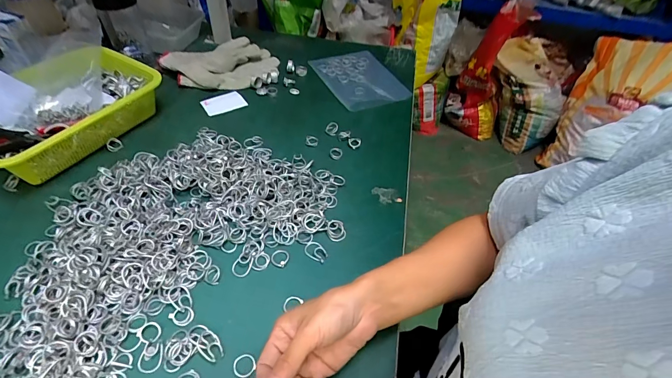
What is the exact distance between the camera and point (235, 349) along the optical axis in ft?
1.208

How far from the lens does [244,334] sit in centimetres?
38.0

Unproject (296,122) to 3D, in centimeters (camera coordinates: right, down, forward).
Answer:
(-7.3, -12.1, 63.8)

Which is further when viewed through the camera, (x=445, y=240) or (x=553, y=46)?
(x=553, y=46)

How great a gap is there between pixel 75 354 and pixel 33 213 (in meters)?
0.239

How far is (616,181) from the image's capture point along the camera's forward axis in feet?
0.713

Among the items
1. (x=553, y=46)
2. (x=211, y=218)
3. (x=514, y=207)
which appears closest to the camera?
(x=514, y=207)

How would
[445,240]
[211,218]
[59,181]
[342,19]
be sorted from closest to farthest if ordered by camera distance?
[445,240] < [211,218] < [59,181] < [342,19]

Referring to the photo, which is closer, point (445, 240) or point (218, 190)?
point (445, 240)

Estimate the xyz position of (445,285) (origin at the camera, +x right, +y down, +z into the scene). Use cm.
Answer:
(11.5, 10.2, 36.5)

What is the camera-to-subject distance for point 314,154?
1.878 feet

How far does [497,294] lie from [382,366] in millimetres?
186

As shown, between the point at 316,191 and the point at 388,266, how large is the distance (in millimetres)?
195

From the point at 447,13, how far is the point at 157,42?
1.138 m

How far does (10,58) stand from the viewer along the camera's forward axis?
0.640 m

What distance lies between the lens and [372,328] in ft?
1.032

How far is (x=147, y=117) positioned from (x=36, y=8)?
32.3 cm

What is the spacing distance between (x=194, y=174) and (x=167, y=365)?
24.1 centimetres

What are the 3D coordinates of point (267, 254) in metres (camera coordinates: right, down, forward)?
(-0.087, 0.083, 0.443)

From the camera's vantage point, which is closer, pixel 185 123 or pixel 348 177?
pixel 348 177

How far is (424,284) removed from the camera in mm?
351

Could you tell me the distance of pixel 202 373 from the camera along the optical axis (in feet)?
1.149

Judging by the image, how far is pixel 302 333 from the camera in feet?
0.939
